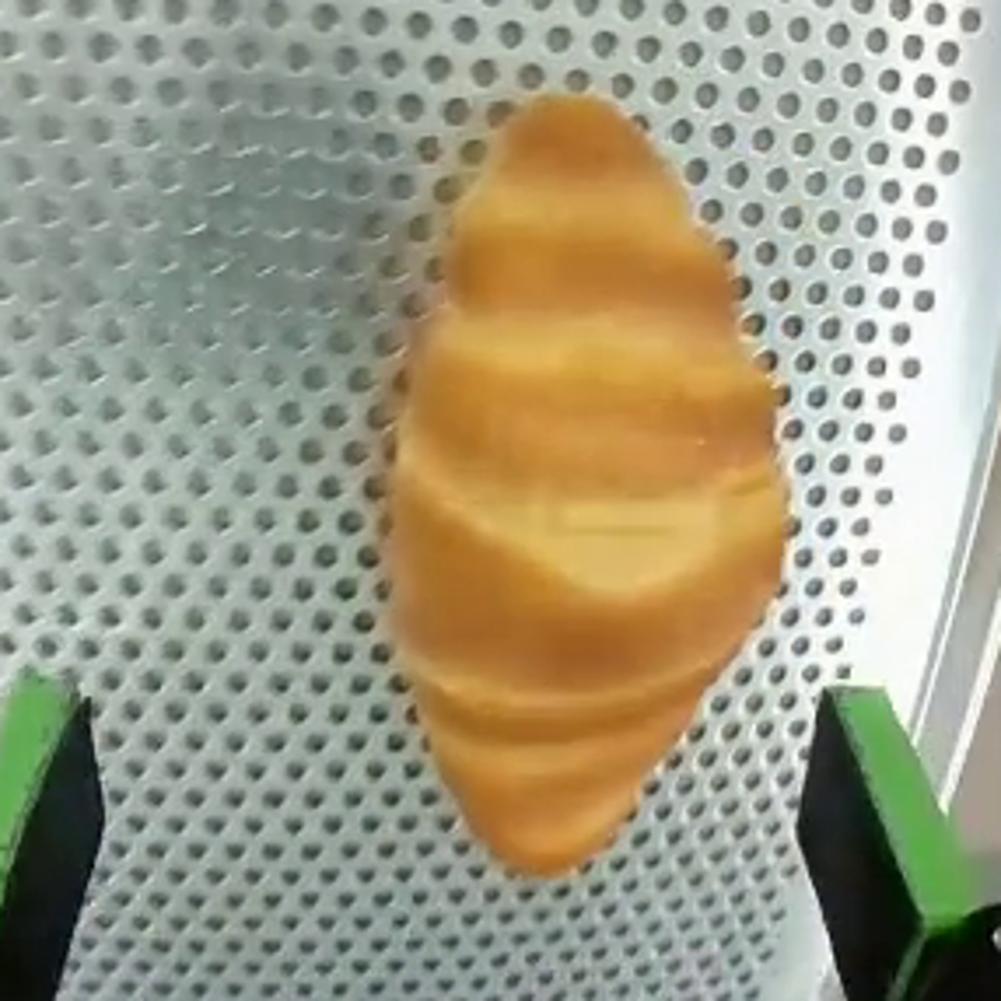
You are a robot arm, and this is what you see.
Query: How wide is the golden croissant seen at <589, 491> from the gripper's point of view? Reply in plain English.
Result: In reality, the golden croissant seen at <589, 491> is 2.5 inches wide.
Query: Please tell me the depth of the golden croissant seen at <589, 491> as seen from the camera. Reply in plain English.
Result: The distance from the camera to the golden croissant seen at <589, 491> is 7.4 inches.
